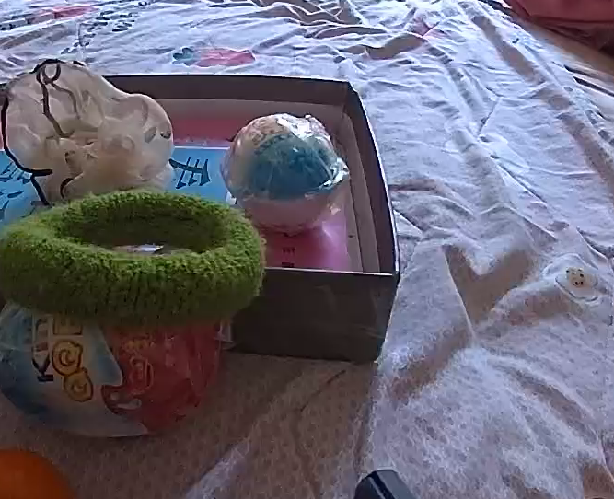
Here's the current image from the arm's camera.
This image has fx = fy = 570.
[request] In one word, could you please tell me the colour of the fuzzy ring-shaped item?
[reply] Green
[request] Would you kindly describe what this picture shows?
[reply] A fuzzy green ring sits on a colourful wrapped package beside an open, dark-sided box holding a blue and white plastic-wrapped ball, with a crumpled, sheer cream item nearby, all on a wrinkled pale cloth.
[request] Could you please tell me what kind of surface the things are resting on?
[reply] They are resting on a rumpled, pale patterned cloth that looks like a bedsheet.
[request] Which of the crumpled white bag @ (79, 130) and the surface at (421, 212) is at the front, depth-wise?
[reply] crumpled white bag @ (79, 130)
